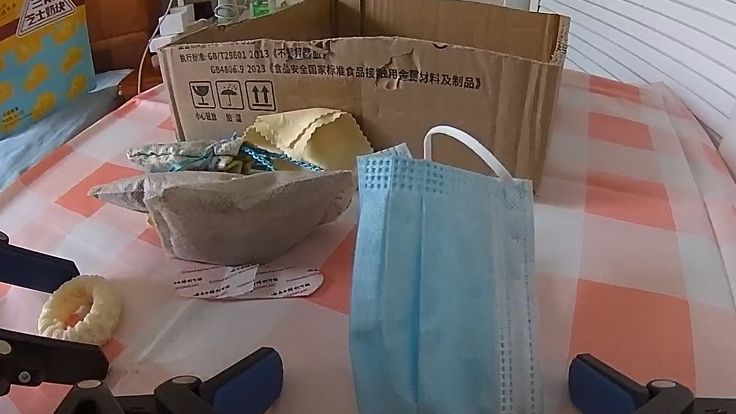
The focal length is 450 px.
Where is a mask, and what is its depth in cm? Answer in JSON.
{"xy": [443, 318], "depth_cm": 13.1}
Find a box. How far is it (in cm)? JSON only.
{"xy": [410, 66], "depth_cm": 20.6}
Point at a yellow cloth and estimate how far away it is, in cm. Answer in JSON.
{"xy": [328, 138], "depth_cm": 22.3}
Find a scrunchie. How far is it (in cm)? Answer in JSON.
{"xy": [83, 310], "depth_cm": 15.4}
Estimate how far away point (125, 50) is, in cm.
68.2
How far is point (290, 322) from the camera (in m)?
0.169
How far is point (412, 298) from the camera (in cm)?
13.1
